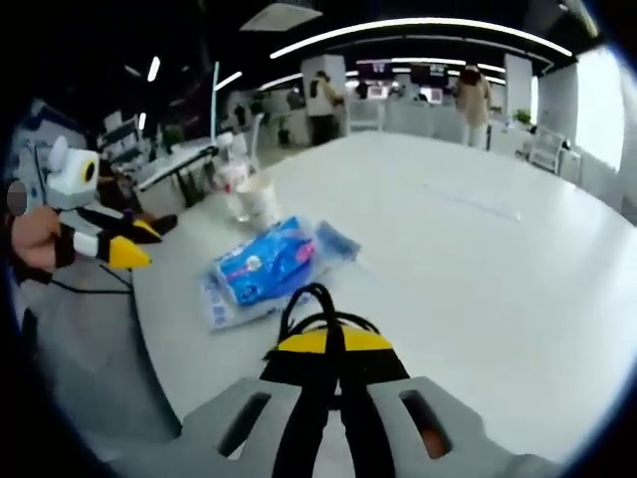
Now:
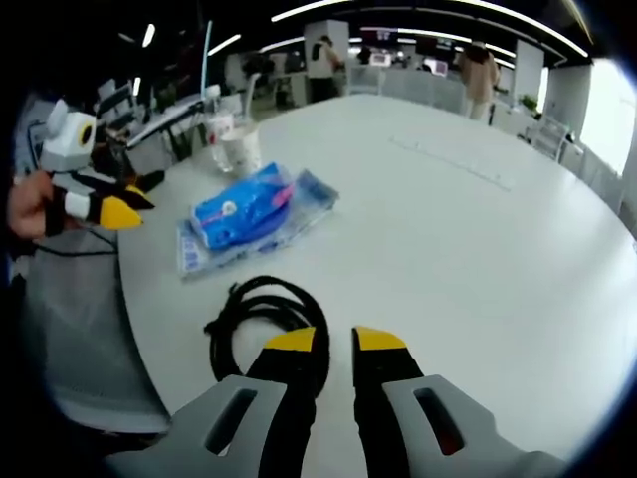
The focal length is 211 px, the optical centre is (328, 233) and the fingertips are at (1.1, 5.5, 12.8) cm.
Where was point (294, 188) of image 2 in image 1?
[316, 242]
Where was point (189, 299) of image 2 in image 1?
[220, 352]
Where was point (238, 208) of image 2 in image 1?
[262, 263]
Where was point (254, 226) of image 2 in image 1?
[280, 282]
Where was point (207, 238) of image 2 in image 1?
[233, 293]
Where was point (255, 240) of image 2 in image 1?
[282, 295]
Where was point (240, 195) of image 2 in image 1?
[263, 250]
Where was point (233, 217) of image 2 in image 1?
[258, 272]
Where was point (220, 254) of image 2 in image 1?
[248, 309]
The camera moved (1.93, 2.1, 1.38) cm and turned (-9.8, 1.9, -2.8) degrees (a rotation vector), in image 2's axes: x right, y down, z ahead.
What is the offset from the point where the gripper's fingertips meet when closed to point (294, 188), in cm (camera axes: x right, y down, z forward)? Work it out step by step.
Match in image 1: (316, 242)
Lens distortion: small
Without the rotation = (316, 242) rotated by (9.8, -1.9, 2.8) degrees = (309, 205)
Parallax in y = 205 - 188 = 17 px
Pixels from centre = 205 - 233 = -28 px
Depth = (focal length · move down - pixels from centre · move ahead) / parallax = (211 · 2.1 - (-28) · 1.38) / 17 = (443.1 - (-38.64)) / 17 = 481.74 / 17 = 28.3 cm
Right of the camera ≈ -4.7 cm
Down from the camera ≈ -6.2 cm
From the fingertips = (right, down, depth) - fingertips = (-4.7, -6.2, 28.3) - (1.1, 5.5, 12.8) = (-5.8, -11.7, 15.5) cm
Is that point where the fingertips would close? no
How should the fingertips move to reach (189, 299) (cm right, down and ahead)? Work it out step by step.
Match in image 1: (220, 352)
Lens distortion: too large to triangulate
Depth by eye ≈ 18.6 cm
Right of the camera ≈ -15.2 cm
Down from the camera ≈ 7.2 cm
From the fingertips = (right, down, depth) - fingertips = (-15.2, 7.2, 18.6) - (1.1, 5.5, 12.8) = (-16.3, 1.7, 5.8) cm
Is that point where the fingertips would close? no
